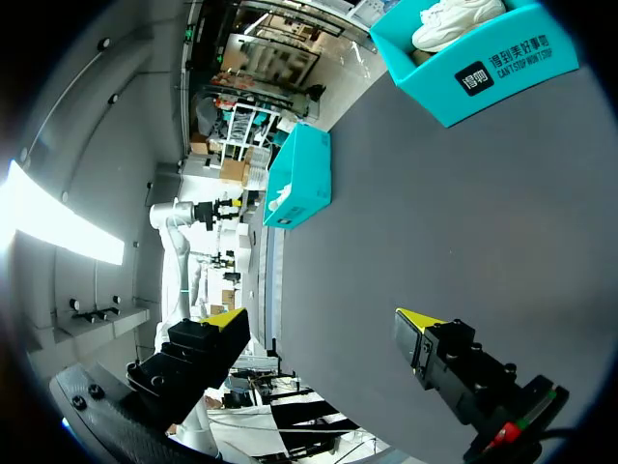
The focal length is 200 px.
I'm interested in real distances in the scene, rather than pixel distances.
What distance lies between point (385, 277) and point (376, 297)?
0.051 m

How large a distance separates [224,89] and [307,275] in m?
3.279

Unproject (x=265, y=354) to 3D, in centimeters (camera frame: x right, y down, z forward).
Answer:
(-79.8, 161.3, 241.7)

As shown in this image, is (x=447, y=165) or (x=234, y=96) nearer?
(x=447, y=165)

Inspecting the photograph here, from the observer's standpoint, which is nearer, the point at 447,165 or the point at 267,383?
the point at 447,165

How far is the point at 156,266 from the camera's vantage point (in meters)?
3.549

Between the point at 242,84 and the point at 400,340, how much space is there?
3.673m

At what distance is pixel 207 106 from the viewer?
7.880ft

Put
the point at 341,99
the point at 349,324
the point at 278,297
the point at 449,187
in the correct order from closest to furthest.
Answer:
1. the point at 449,187
2. the point at 349,324
3. the point at 278,297
4. the point at 341,99

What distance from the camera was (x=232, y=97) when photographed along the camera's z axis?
2.443 meters

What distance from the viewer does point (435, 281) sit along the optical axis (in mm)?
295

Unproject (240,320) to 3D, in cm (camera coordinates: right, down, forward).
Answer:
(-4.6, 4.6, 10.1)

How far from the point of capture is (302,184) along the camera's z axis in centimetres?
60.0

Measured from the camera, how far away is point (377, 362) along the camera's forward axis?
1.225 feet

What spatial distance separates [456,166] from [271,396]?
6.861 ft

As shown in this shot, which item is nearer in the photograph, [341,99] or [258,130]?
[341,99]

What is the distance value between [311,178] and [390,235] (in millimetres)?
332

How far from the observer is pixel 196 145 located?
12.443 ft

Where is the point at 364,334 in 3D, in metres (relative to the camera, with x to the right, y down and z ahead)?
(0.098, 0.225, 0.428)

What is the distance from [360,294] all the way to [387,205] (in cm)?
21.4

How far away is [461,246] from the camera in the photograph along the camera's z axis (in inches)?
10.30

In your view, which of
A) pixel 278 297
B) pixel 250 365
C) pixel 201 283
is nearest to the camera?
pixel 278 297

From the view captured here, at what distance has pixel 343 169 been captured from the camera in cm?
60.0
